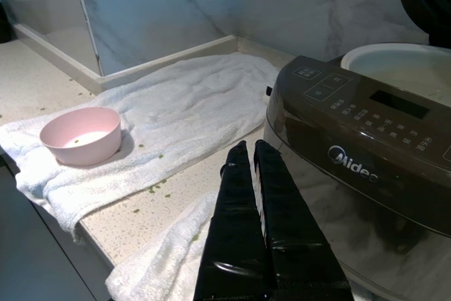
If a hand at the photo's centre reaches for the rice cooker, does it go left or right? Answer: right
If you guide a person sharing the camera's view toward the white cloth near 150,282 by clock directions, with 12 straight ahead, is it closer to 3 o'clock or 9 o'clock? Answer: 9 o'clock
